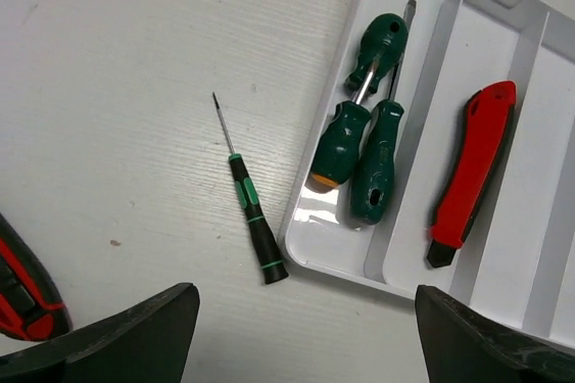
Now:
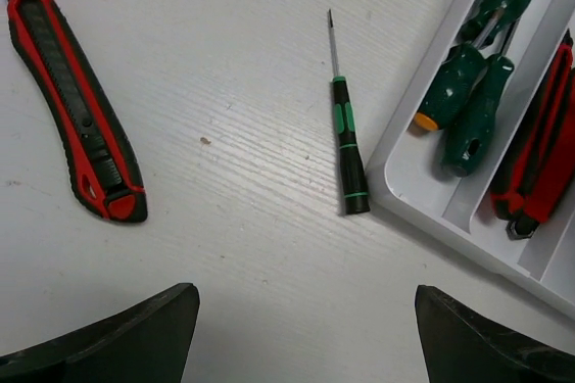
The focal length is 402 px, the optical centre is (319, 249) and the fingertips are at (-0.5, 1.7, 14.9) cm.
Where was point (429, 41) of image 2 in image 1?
[318, 98]
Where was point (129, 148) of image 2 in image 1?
[38, 269]
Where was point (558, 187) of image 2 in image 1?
[468, 212]
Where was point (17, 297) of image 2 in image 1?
out of view
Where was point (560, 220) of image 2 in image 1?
[478, 240]
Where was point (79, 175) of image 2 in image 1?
out of view
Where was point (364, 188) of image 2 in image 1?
[277, 257]
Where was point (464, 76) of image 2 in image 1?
[351, 132]
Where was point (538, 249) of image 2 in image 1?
[465, 274]
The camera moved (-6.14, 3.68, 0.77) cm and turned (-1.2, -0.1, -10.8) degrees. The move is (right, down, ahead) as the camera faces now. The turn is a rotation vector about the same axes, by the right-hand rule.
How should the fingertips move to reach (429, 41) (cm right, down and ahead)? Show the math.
In image 1: (318, 98)
Lens distortion: small
With the camera's turn undone = (318, 98) rotated by (1.2, 0.1, 10.8) degrees = (348, 91)
Shift in x = 348 - 429 = -81 px
Pixels from centre = 348 - 319 = 29 px
Depth = (focal length * move right - pixels from centre * move ahead) / shift = (402 * (-6.14) - 29 * 0.77) / (-81) = (-2468.28 - 22.33) / (-81) = -2490.61 / (-81) = 30.7 cm
Right of the camera ≈ 8.5 cm
Down from the camera ≈ -16.0 cm
Offset = (right, down, depth) - fingertips = (8.5, -16.0, 30.7) - (-0.5, 1.7, 14.9) = (9.0, -17.7, 15.8) cm
Would closing now pinch that exact spot? no
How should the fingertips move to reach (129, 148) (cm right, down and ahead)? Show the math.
In image 1: (38, 269)
Lens distortion: small
With the camera's turn undone = (38, 269) rotated by (1.2, 0.1, 10.8) degrees = (41, 208)
Shift in x = 41 - 129 = -88 px
Pixels from centre = 41 - 319 = -278 px
Depth = (focal length * move right - pixels from centre * move ahead) / shift = (402 * (-6.14) - (-278) * 0.77) / (-88) = (-2468.28 - (-214.06)) / (-88) = -2254.22 / (-88) = 25.6 cm
Right of the camera ≈ -12.3 cm
Down from the camera ≈ -6.5 cm
Offset = (right, down, depth) - fingertips = (-12.3, -6.5, 25.6) - (-0.5, 1.7, 14.9) = (-11.8, -8.2, 10.7) cm
Would closing now pinch that exact spot? no
